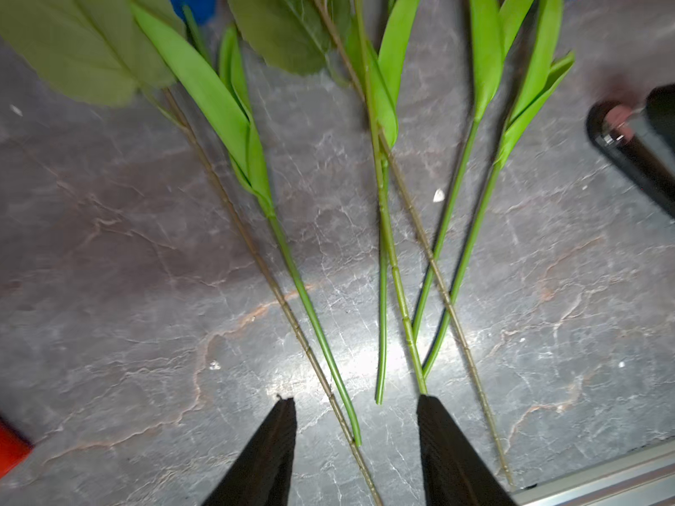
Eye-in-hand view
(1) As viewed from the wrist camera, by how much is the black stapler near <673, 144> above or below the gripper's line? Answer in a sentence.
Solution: From the hand camera's perspective, the black stapler near <673, 144> is offset from the gripper centerline by 6.1cm up.
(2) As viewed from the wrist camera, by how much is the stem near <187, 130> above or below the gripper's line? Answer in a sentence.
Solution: From the hand camera's perspective, the stem near <187, 130> is offset from the gripper centerline by 7.1cm up.
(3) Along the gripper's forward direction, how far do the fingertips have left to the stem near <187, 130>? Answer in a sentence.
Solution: Along the gripper's pointing direction, the stem near <187, 130> lies ahead of the fingertips by 12.9cm.
